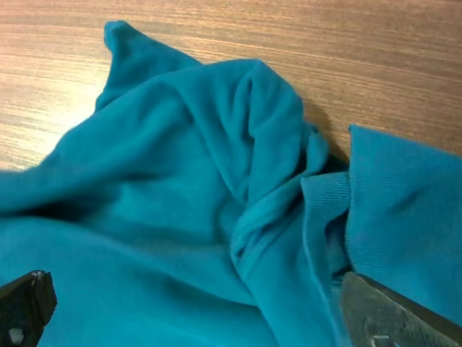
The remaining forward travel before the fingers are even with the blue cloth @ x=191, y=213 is 15.6 cm.
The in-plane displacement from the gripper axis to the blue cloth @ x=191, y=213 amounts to 0.6 cm left and 7.1 cm down.
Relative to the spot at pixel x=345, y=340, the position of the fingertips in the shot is higher.
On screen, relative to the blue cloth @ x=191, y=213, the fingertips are lower.
